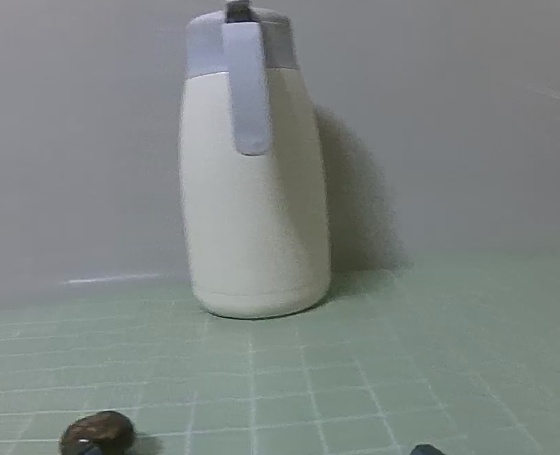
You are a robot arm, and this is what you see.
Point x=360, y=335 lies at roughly 15 inches from the camera.
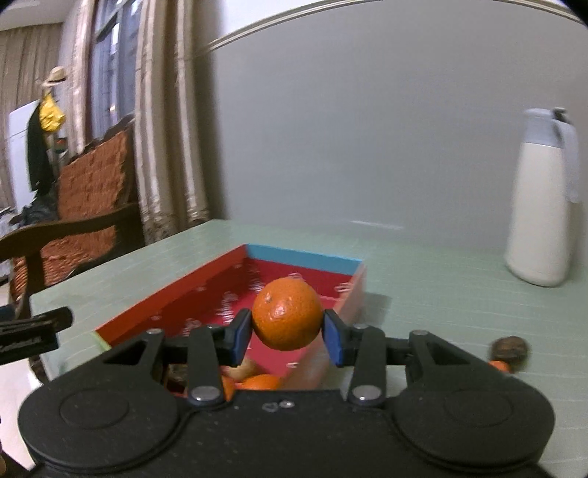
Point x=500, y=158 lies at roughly 15 inches from the camera.
